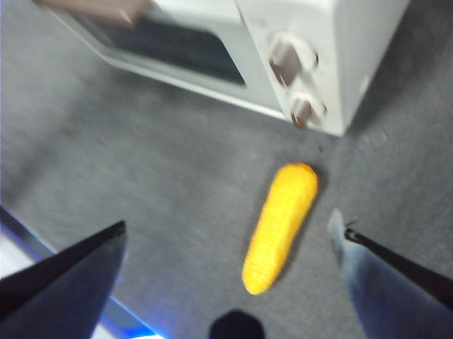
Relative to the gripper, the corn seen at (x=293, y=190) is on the right.
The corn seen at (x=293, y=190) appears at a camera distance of 30.6 centimeters.
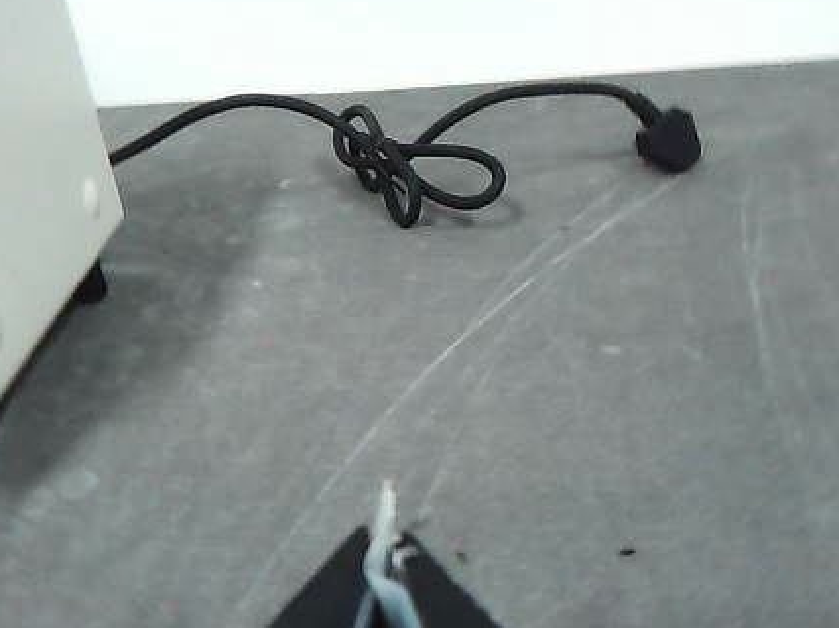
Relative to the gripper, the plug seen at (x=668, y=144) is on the right.
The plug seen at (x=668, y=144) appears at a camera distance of 50.6 centimeters.
